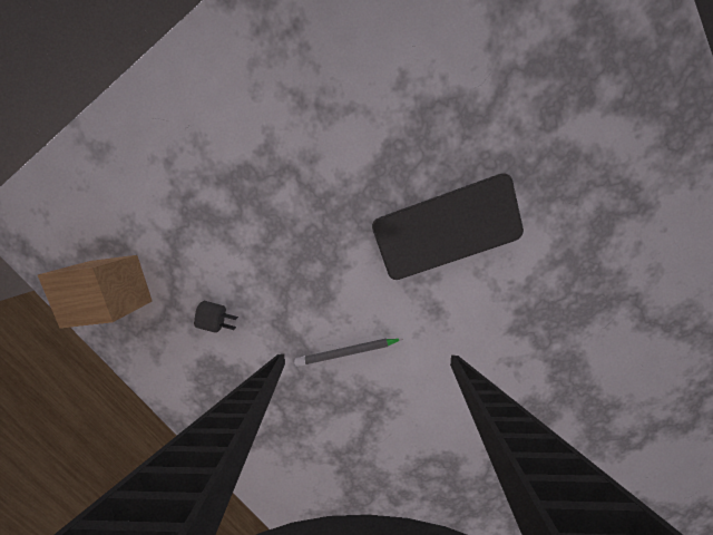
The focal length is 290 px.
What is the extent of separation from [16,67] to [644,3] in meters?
1.645

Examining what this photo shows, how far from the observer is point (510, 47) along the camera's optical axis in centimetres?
26.2

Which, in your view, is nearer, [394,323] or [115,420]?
[394,323]

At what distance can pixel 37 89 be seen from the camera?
100.7 centimetres

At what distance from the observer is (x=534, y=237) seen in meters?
0.306

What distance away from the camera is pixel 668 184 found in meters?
0.289

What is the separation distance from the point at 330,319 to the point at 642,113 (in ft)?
1.196

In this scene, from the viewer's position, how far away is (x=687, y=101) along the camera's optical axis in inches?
10.62

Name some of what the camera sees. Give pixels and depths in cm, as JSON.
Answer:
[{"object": "pen", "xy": [345, 351], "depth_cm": 33.6}, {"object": "plug", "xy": [212, 317], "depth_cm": 31.6}, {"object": "block", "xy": [96, 291], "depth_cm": 27.5}, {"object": "phone", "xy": [449, 226], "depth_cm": 29.7}]

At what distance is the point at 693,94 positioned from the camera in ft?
0.879

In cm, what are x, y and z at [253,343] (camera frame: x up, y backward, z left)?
(-9.0, -34.7, 12.2)

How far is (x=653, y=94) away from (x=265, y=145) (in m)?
0.364

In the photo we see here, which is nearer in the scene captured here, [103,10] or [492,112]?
[492,112]

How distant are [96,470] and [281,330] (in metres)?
0.574

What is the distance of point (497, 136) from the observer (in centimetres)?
28.2

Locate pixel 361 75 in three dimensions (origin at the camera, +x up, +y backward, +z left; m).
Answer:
(0.178, -0.271, -0.005)

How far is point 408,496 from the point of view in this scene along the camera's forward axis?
402mm

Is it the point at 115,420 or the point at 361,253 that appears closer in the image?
the point at 361,253
